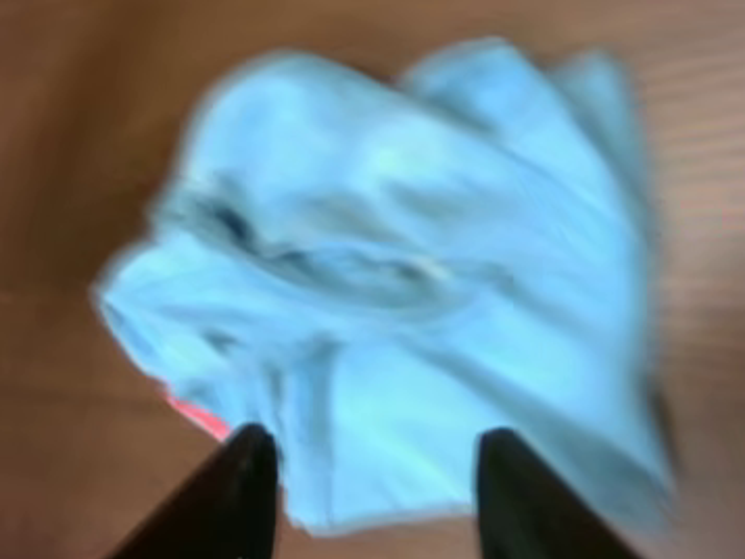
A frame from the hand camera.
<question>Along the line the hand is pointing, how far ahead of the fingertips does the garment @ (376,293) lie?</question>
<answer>8.0 inches from the fingertips.</answer>
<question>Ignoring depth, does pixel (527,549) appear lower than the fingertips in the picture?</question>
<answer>Yes.</answer>
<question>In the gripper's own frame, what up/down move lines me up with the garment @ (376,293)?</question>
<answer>Move 3.8 inches down.</answer>
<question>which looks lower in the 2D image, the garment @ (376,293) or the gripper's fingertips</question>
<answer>In the 2D image, the gripper's fingertips appear lower than the garment @ (376,293).</answer>
